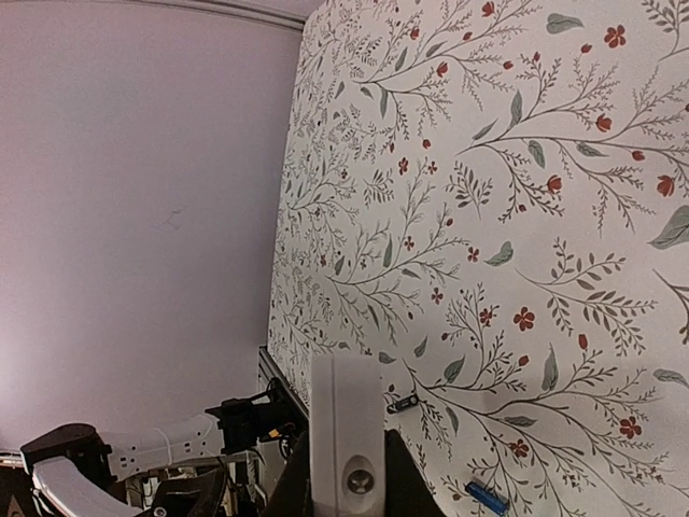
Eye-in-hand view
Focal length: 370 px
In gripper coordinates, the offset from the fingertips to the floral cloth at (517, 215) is 120 millimeters right, 13 millimeters up and 167 millimeters forward.
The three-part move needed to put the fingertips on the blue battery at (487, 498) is 110 millimeters right, 181 millimeters down and 68 millimeters forward.
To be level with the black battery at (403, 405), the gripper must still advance 181 millimeters.
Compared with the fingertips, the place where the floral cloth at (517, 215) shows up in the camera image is higher.
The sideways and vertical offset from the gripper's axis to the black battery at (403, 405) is 55 millimeters right and 183 millimeters down.
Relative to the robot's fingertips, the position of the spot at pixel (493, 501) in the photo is lower.
